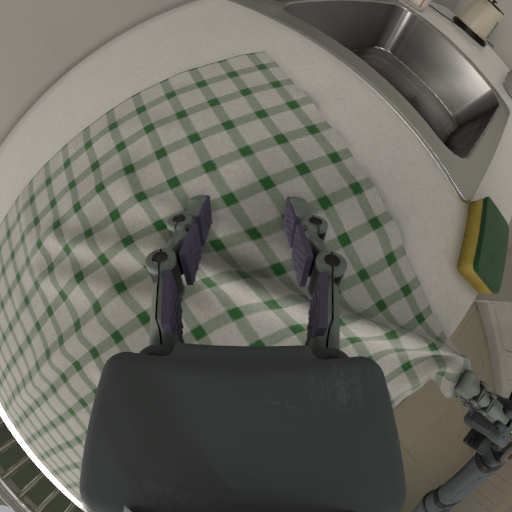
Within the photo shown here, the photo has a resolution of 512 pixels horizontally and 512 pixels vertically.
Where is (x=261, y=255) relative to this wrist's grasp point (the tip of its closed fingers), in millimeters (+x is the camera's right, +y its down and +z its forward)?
(9, 20, 27)

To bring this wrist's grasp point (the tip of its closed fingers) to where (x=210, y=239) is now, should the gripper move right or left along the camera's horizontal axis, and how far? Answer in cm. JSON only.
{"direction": "left", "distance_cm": 2.9}

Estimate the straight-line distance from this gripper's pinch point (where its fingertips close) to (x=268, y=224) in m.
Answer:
0.034

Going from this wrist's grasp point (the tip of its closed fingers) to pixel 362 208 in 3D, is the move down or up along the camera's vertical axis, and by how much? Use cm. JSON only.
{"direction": "up", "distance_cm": 1.9}

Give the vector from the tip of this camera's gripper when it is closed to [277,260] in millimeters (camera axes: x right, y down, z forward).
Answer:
(21, 24, 27)

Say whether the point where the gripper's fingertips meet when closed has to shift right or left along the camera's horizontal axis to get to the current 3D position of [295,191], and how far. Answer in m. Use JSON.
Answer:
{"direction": "right", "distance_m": 0.037}

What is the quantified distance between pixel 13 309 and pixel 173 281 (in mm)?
274

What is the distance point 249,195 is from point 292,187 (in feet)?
0.115

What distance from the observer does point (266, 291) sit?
0.489 ft

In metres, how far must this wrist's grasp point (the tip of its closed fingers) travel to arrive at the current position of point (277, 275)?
0.049

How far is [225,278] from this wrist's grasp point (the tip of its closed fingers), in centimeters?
4.1

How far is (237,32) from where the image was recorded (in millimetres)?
190

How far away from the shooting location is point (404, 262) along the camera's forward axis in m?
0.170

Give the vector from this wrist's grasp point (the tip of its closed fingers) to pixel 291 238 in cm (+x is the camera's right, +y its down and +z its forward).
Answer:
(2.7, 1.0, -0.5)

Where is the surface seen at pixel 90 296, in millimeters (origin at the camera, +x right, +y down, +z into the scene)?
(-143, 35, 156)

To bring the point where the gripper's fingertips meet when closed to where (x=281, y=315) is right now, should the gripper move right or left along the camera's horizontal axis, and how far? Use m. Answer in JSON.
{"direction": "right", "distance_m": 0.024}

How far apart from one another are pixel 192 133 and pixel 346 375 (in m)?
0.203

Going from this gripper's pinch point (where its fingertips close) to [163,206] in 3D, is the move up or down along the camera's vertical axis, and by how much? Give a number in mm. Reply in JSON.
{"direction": "up", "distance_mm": 19}

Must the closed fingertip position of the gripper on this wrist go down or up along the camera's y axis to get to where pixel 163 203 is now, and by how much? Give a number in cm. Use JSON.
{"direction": "up", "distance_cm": 2.1}

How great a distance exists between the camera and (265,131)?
176mm
